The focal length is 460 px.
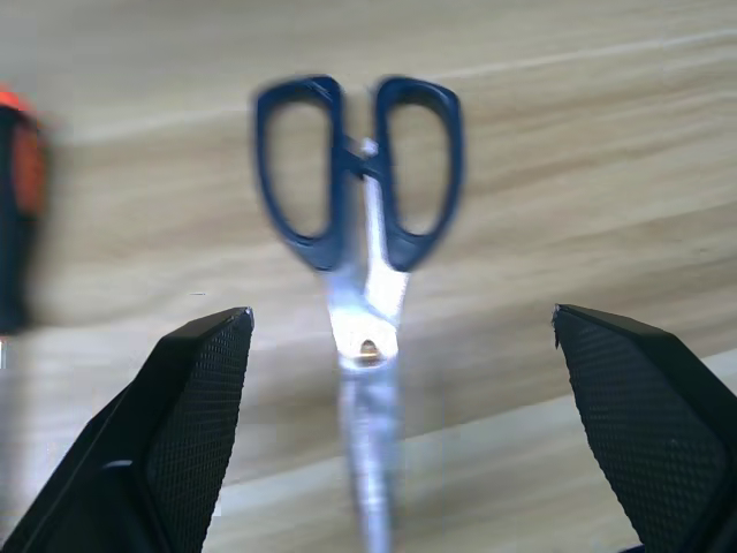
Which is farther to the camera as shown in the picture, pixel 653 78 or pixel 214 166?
pixel 653 78

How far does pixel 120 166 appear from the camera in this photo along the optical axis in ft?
0.589

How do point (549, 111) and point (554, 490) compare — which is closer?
point (554, 490)

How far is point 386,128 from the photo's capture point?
0.185 m

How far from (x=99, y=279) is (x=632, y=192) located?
21.7cm

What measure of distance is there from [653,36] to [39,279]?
285 millimetres

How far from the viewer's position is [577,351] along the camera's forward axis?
0.095m

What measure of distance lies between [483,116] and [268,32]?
0.101m

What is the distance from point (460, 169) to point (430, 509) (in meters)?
0.129

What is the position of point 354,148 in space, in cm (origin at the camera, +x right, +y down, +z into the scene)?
(-0.6, -5.4, 18.6)

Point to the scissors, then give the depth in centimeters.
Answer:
(357, 219), 17.9 centimeters

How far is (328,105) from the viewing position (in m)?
0.187

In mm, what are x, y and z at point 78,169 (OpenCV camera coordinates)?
(-114, -43, 178)

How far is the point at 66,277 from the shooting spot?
0.168m

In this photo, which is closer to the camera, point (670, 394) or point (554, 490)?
point (670, 394)

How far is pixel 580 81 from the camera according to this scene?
8.01 inches

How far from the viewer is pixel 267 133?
0.611 ft

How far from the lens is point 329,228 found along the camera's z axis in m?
0.176
